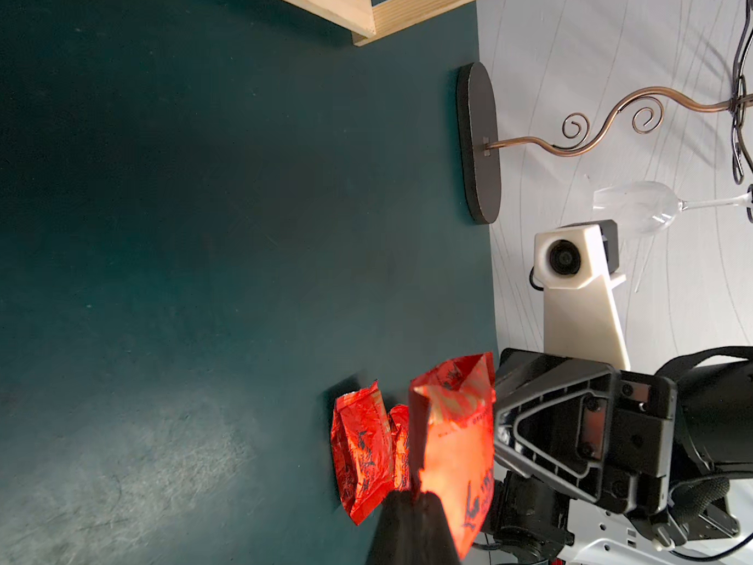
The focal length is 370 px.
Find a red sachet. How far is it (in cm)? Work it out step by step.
Location: (363, 461)
Edge pixels: (353, 392), (372, 510)
Apparent size = √((372 - 353)² + (510 - 392)²) = 120 px
Physical size ≈ 9.8 cm
Depth = focal length · physical size / apparent size = 370 · 9.8 / 120 = 30.2 cm
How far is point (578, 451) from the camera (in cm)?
18.5
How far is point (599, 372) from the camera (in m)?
0.19
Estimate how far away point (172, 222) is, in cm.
19.3
